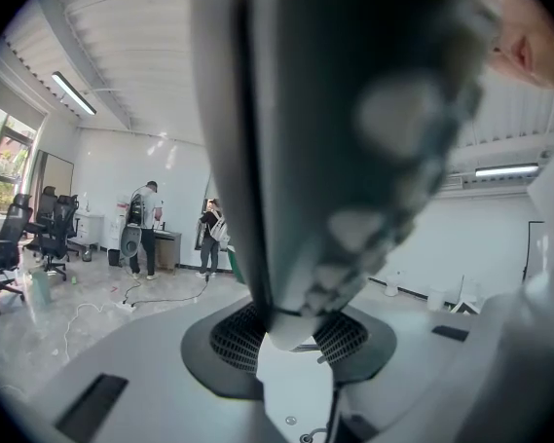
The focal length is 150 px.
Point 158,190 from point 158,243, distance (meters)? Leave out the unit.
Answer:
1.14
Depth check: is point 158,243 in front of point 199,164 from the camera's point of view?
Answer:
Yes.
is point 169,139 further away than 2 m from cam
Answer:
Yes.
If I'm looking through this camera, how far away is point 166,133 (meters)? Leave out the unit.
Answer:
2.48
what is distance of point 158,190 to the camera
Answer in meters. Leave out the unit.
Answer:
2.59
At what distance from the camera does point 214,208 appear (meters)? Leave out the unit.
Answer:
2.78
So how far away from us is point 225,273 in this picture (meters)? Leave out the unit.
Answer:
3.16
